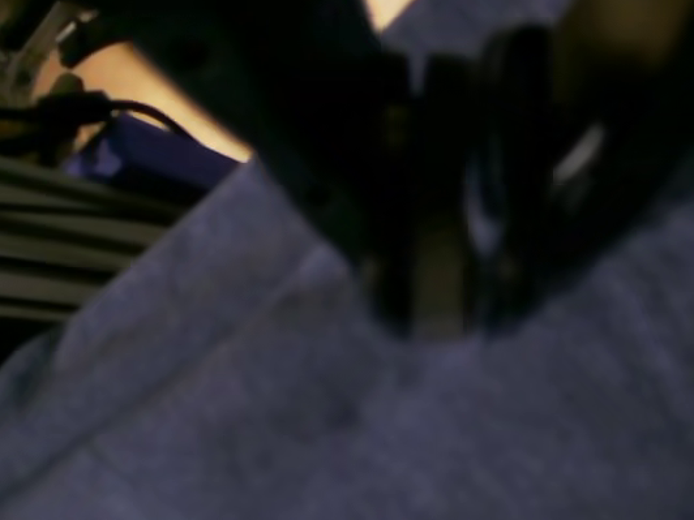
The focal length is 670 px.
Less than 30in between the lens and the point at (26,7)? no
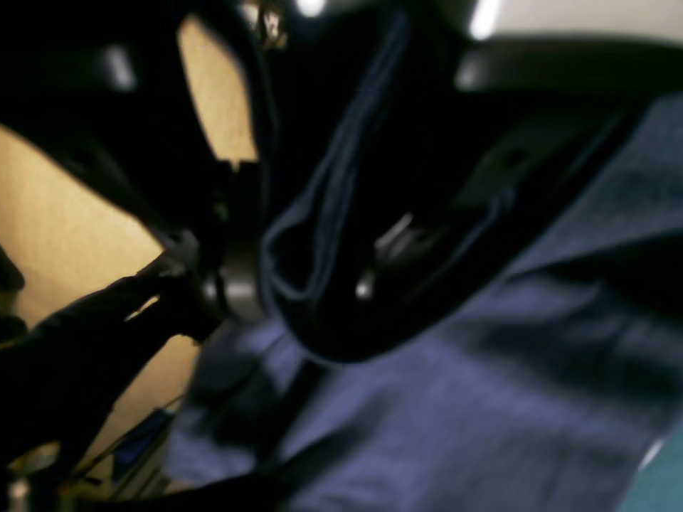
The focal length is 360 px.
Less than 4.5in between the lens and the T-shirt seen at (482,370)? no
